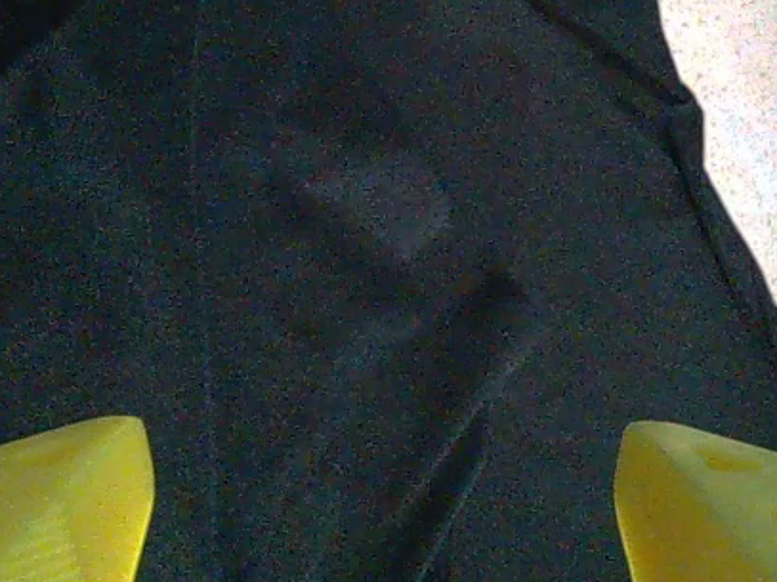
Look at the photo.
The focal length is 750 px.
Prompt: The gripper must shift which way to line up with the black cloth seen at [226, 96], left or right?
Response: left

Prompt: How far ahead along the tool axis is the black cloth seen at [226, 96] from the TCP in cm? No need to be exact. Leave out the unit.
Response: 11

